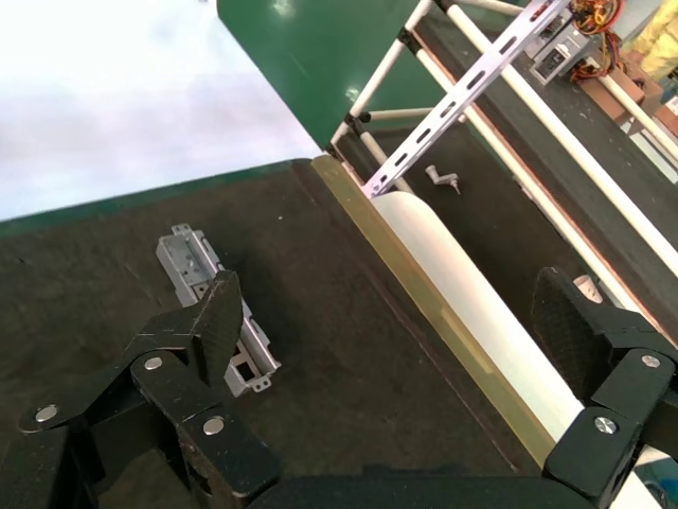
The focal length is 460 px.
Give an estimate of the distance between the surface at (500,252) and the surface at (161,183). Answer in m. No need to be exact.
Answer: 1.03 m
How far is the surface at (155,22) from where the picture was taken in m? No need to be exact.
Answer: 0.69 m
distance camera the surface at (355,486)
Answer in m. No need to be exact.
Answer: 0.07 m
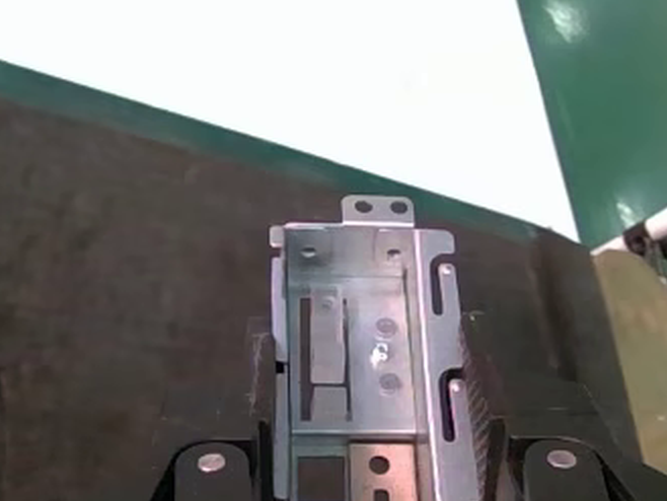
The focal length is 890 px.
Give an estimate of the distance between the surface at (140,323) and the surface at (665,398). Answer in m. No need to be exact.
Answer: 0.17 m
How far is the surface at (317,264) from where the picture was taken in m? No need to be exact.
Answer: 0.18 m
distance camera the surface at (408,173)
Answer in m. No need to be exact.
Answer: 0.46 m
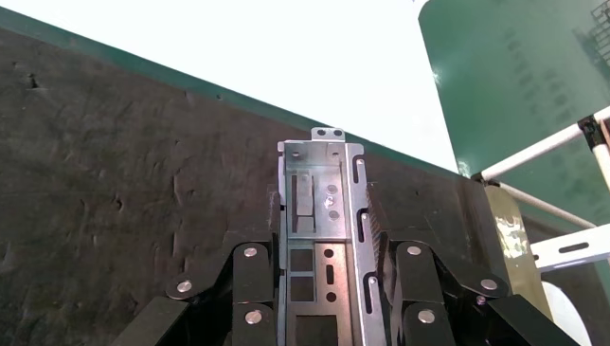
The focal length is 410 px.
Give an estimate of the distance between the surface at (501,298) and the surface at (156,145). Answer in m. No need to be exact.
Answer: 0.14 m
How far is the surface at (156,145) from where the picture was taken in m? No need to be exact.
Answer: 0.17 m
distance camera the surface at (501,298)
Answer in m. No need to be exact.
Answer: 0.10 m
